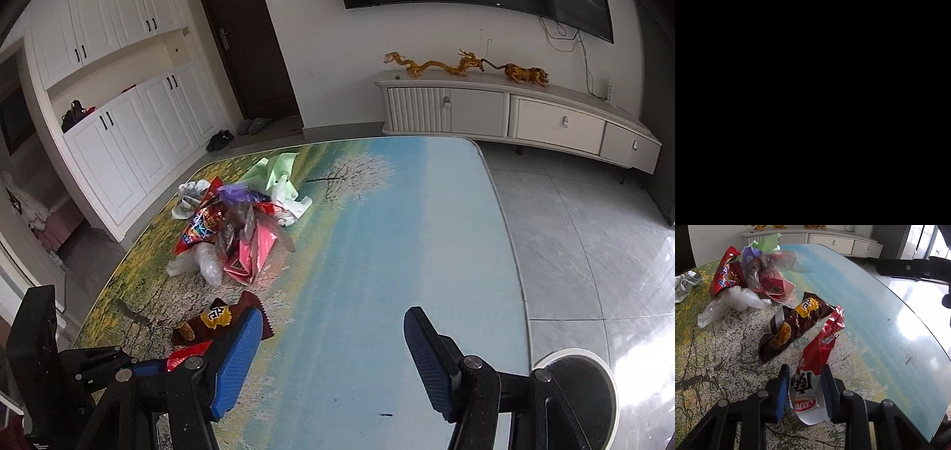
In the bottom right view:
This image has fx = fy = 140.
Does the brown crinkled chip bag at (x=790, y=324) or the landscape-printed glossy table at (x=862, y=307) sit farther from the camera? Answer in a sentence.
Of the brown crinkled chip bag at (x=790, y=324) and the landscape-printed glossy table at (x=862, y=307), the more remote from the camera is the landscape-printed glossy table.
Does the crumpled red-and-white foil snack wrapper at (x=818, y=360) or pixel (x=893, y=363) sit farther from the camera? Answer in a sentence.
Of the crumpled red-and-white foil snack wrapper at (x=818, y=360) and pixel (x=893, y=363), the more remote from the camera is pixel (x=893, y=363).
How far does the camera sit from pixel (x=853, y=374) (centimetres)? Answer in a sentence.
From where the picture was taken, pixel (x=853, y=374) is about 14 centimetres away.
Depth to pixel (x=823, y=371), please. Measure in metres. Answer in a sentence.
The range from the camera to pixel (x=823, y=371) is 0.11 metres.
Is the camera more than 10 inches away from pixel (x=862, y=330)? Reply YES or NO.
NO
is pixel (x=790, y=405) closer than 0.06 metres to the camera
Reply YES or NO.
NO
